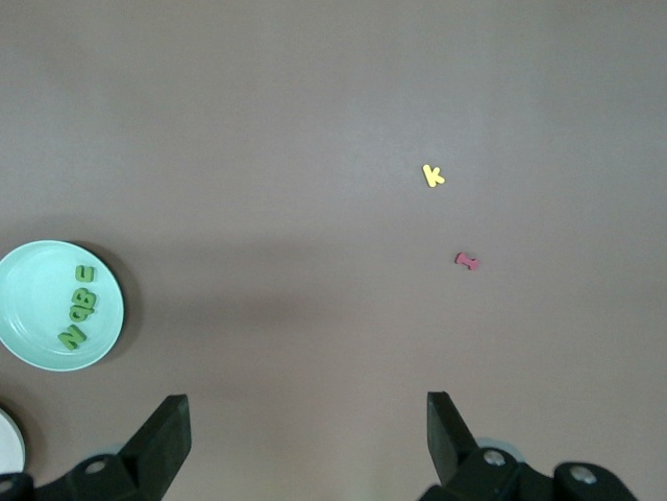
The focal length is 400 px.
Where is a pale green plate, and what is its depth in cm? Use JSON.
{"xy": [40, 282], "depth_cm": 60.4}
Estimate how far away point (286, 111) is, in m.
0.572
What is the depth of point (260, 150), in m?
0.580
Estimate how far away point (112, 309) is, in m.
0.609
